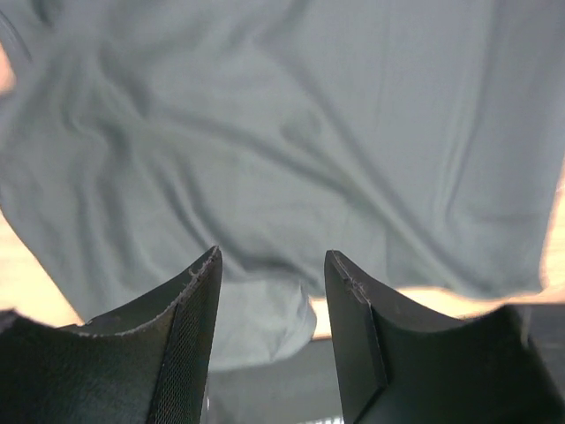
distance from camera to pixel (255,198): 294 millimetres
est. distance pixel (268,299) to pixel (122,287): 126 millimetres
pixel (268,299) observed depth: 321 millimetres
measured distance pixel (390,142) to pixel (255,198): 137 millimetres
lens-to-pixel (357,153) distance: 314 millimetres
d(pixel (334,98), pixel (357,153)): 53 millimetres
